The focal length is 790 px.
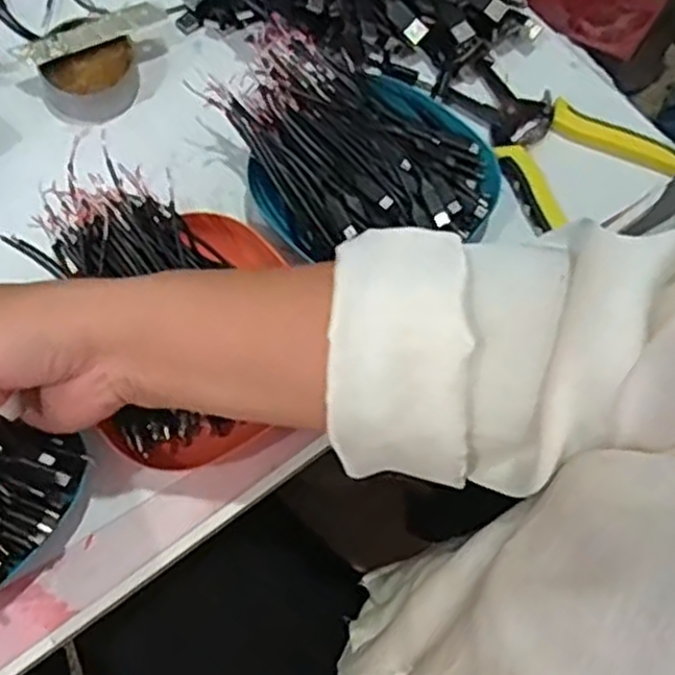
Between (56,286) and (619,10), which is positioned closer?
(56,286)

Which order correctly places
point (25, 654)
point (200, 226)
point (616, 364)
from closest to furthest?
point (616, 364)
point (25, 654)
point (200, 226)

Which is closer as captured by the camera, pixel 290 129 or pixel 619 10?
pixel 290 129

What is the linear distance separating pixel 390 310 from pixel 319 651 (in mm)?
316

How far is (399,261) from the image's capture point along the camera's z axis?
33.2cm

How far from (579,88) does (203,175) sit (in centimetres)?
27.1

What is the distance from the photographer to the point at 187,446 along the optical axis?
1.427 ft

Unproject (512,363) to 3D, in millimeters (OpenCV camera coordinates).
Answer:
(69, 10, 320)

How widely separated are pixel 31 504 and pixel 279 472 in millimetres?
131

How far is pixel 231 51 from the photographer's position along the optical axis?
54.5 cm

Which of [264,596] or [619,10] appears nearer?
[264,596]

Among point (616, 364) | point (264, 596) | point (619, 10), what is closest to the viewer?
point (616, 364)

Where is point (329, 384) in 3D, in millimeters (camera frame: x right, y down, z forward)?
(-4, 19, 326)

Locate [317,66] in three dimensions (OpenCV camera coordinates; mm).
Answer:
(-14, -174, 501)

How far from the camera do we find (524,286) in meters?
0.332

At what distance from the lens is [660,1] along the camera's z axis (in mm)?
881

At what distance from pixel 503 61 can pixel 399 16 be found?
8.1 cm

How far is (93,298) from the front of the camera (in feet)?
1.049

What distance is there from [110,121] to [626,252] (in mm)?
349

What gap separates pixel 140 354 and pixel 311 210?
185mm

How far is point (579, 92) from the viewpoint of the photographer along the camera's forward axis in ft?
1.853

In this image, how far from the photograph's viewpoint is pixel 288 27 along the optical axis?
1.680 ft

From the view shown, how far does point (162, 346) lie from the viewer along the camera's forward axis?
1.055ft
